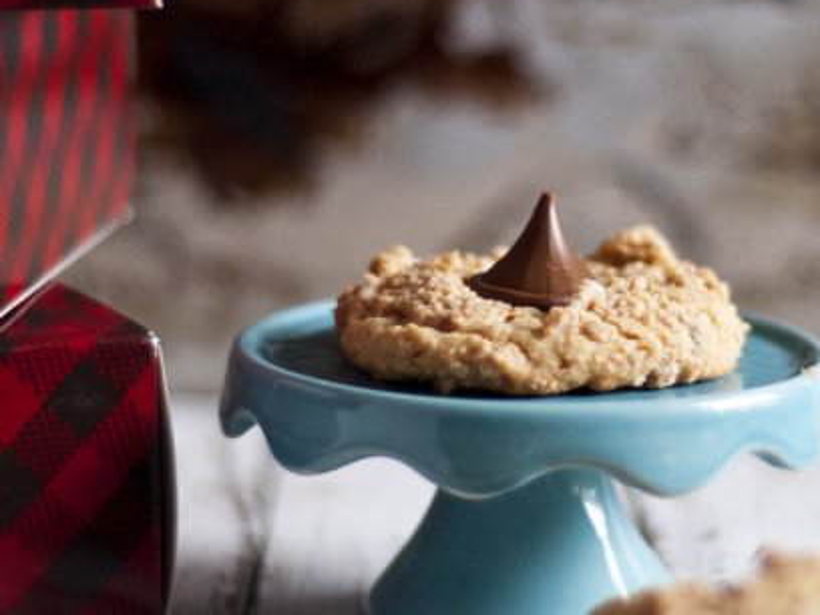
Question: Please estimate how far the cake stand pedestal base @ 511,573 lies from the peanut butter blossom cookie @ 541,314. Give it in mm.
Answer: Best guess: 50 mm.

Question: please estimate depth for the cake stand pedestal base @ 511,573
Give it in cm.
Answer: The cake stand pedestal base @ 511,573 sits about 46.6 cm away.

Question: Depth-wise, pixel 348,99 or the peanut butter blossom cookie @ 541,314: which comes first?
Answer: The peanut butter blossom cookie @ 541,314 is closer.

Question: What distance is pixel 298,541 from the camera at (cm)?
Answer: Around 53.7 cm.

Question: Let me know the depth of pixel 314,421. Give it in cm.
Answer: 44.0 cm from the camera.

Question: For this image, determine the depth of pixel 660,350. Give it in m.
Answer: Pixel 660,350 sits about 0.445 m away.

